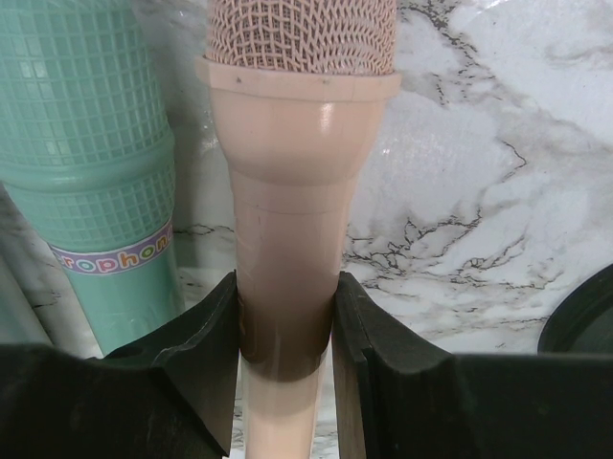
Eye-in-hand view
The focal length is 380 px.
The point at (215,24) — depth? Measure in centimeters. 8.4 centimeters
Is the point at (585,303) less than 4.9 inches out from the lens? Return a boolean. False
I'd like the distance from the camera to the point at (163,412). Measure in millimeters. 58 millimeters
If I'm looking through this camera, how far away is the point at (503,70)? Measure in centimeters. 12.1 centimeters
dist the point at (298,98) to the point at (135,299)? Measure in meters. 0.082 meters
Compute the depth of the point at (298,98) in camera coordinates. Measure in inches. 3.1 inches
